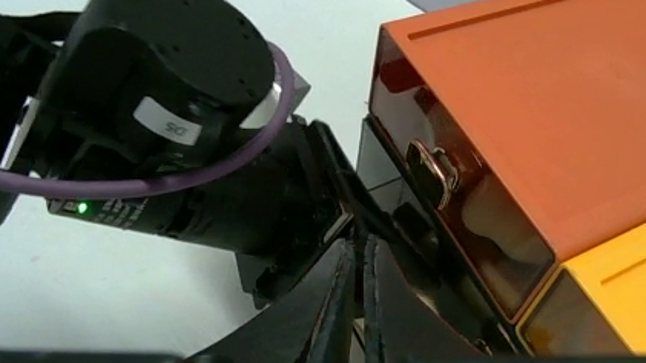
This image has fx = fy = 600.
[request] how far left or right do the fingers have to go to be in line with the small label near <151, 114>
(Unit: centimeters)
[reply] Left by 8.3 cm.
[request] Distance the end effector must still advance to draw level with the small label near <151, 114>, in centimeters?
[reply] 8.4 cm.
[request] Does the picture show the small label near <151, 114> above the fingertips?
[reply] Yes.
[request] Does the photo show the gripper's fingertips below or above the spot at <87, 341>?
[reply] Above.
